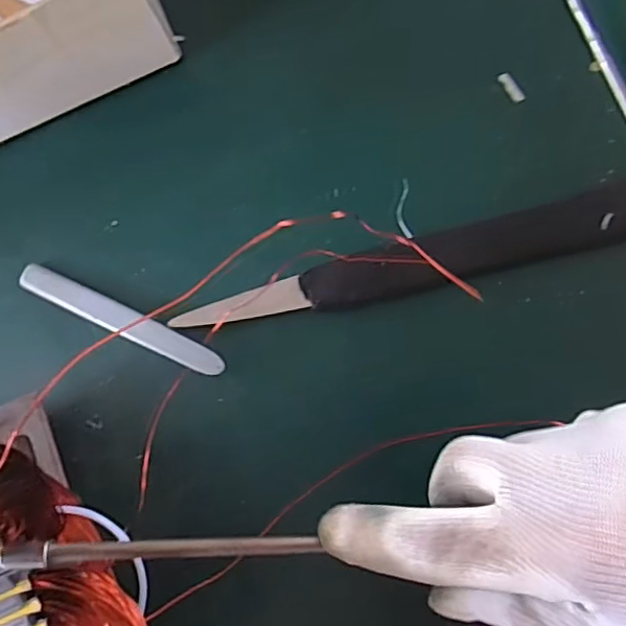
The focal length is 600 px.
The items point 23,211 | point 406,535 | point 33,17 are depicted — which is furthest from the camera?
point 23,211

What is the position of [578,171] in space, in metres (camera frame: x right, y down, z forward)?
(0.145, -0.077, 0.323)

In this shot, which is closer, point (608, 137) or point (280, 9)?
point (608, 137)

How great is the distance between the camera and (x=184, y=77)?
1.172ft

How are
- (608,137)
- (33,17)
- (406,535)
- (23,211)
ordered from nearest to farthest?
(406,535)
(33,17)
(608,137)
(23,211)

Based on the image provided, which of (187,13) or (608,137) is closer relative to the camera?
(608,137)

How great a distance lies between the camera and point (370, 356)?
1.038ft

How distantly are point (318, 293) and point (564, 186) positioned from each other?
0.146 meters

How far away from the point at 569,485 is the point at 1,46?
31.4 cm

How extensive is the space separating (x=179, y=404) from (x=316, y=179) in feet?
0.477

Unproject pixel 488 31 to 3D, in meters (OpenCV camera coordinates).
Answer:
(0.102, -0.164, 0.342)

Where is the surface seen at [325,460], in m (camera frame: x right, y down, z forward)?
(0.007, 0.077, 0.318)

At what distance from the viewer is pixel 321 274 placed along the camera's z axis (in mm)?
317

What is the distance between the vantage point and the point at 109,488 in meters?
0.323

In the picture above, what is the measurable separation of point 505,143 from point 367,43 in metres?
0.102

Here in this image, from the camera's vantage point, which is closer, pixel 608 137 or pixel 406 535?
pixel 406 535

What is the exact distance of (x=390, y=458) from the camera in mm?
298

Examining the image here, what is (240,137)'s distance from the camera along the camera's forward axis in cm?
34.9

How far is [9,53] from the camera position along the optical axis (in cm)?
30.0

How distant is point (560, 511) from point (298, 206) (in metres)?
0.218

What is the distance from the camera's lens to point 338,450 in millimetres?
317

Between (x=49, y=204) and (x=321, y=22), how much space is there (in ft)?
0.637

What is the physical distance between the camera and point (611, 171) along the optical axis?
1.046ft
